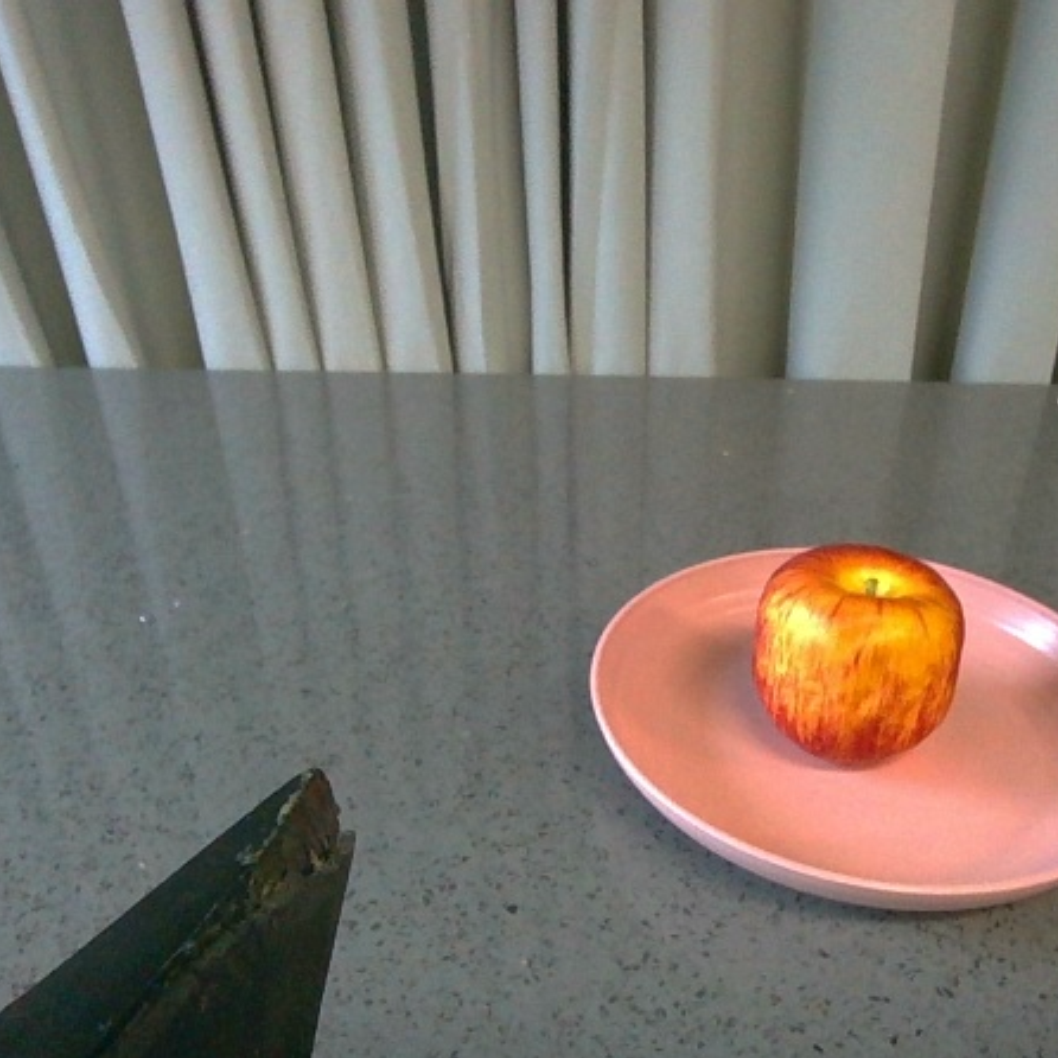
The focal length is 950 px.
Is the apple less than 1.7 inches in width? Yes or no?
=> No
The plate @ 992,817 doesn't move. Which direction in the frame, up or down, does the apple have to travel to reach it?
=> down
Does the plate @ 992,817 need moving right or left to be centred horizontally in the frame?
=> left
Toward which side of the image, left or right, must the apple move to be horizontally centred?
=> left
